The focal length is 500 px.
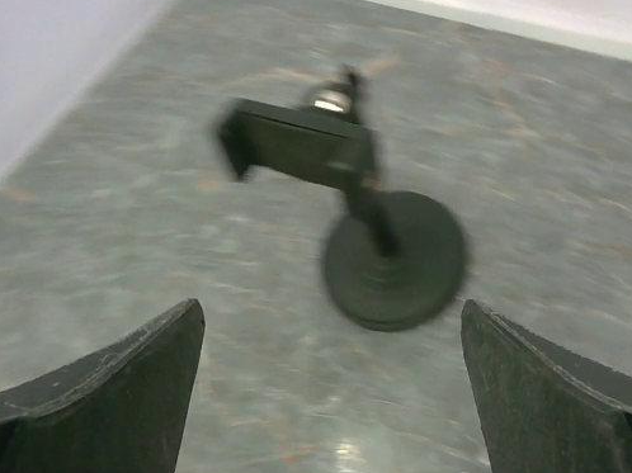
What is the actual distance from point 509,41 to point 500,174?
0.15 metres

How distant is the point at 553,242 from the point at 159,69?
18.78 inches

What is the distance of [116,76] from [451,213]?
0.46 m

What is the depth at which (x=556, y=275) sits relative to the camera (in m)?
0.33

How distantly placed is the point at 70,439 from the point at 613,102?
0.43 meters

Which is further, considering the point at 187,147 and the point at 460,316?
the point at 187,147

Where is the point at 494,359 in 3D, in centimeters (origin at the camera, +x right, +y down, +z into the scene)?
(4.3, 3.0, 11.8)

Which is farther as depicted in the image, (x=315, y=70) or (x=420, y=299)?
(x=315, y=70)

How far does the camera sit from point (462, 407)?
311 mm

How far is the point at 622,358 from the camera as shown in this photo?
0.967 ft

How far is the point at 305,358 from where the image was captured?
362mm

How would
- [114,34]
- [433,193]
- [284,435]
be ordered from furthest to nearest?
[114,34] → [433,193] → [284,435]

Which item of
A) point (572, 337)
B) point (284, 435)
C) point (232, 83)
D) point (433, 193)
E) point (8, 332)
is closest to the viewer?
point (572, 337)

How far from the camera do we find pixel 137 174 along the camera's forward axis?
0.52m

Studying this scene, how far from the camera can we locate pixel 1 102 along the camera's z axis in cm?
62.4

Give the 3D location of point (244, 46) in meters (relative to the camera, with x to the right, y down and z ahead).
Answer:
(-0.080, -0.214, 0.563)

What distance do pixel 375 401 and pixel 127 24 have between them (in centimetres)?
62.8

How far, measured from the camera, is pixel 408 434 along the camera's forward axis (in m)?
0.31

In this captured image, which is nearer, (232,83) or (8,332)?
(8,332)

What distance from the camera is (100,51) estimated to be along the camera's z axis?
2.260ft

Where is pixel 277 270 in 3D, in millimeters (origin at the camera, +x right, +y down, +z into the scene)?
(-31, 28, 406)

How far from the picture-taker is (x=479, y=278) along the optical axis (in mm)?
348

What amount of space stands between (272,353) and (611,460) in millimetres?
319
